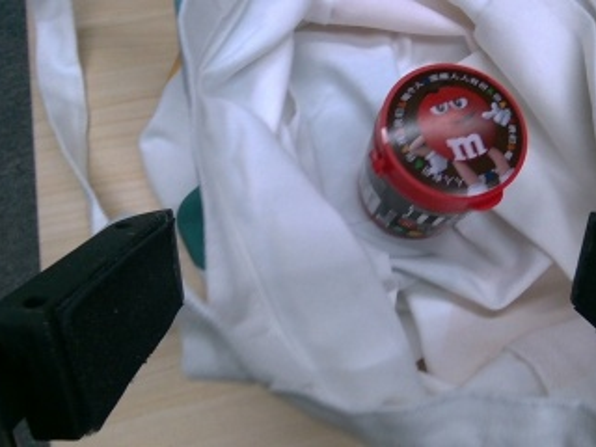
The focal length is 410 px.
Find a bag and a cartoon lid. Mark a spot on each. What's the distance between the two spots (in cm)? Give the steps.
Bag: at (338, 304), depth ≈ 16.5 cm
Cartoon lid: at (451, 131), depth ≈ 16.9 cm
Offset in the image plane ≈ 8.6 cm
Depth offset = 16.9 − 16.5 = 0.4 cm
Straight-line distance = √(offset in the image plane² + depth offset²) = √(8.6² + 0.4²) = 8.6 cm
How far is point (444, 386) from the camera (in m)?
0.19
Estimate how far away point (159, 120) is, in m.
0.23
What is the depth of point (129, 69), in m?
0.26
